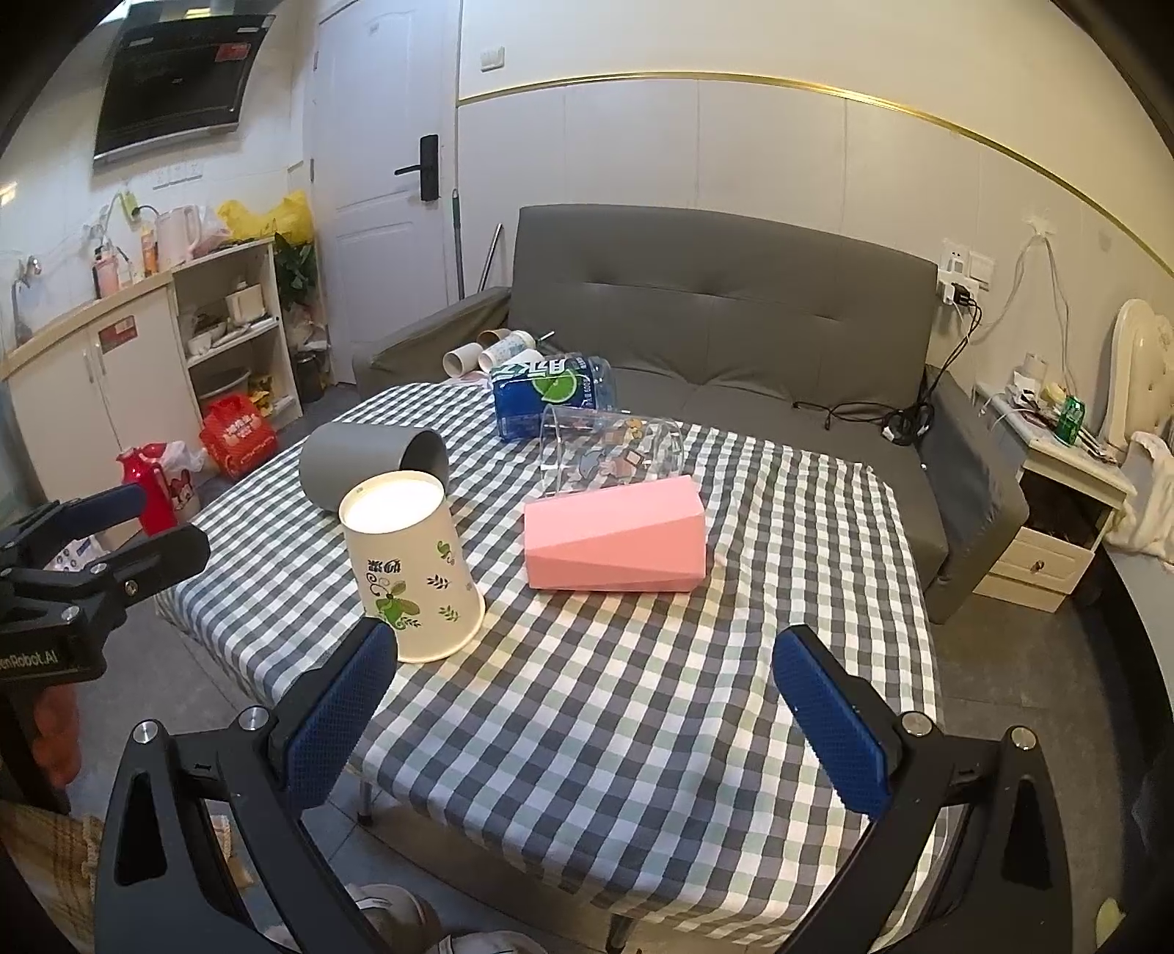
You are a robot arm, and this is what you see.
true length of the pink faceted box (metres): 0.094
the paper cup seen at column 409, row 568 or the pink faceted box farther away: pink faceted box
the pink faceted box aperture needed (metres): 0.056
